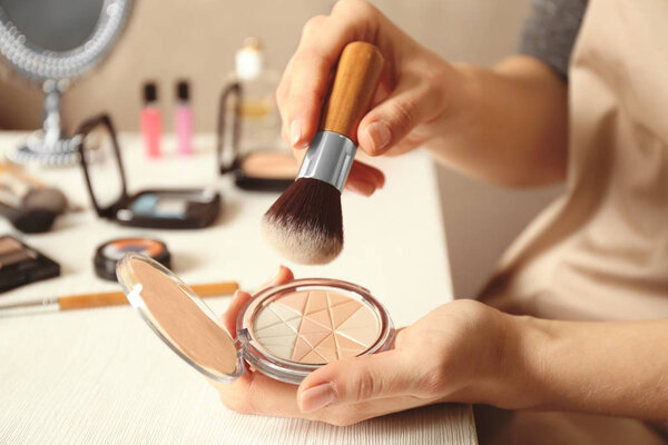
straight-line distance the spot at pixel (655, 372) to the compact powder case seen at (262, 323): 8.0 inches
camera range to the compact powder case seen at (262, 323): 21.6 inches
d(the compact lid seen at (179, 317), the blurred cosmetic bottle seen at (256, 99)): 21.3 inches
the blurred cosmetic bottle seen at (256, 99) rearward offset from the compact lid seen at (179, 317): 20.3 inches
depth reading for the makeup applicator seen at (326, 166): 20.2 inches
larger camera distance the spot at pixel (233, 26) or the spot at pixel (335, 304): the spot at pixel (233, 26)
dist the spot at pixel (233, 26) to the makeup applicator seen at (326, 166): 24.4 inches
